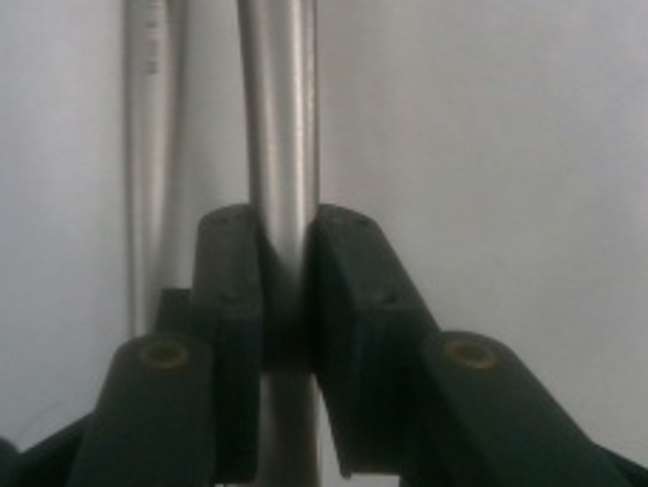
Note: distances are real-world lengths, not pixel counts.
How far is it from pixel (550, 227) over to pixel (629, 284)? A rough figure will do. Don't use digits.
One inch.
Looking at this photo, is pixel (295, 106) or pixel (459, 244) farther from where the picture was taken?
Pixel (459, 244).
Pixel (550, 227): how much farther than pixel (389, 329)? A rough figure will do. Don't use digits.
Three inches.
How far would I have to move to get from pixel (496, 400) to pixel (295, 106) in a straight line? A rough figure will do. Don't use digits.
Two inches.
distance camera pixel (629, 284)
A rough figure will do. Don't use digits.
Seven inches.
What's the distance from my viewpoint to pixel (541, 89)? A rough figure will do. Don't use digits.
Six inches.
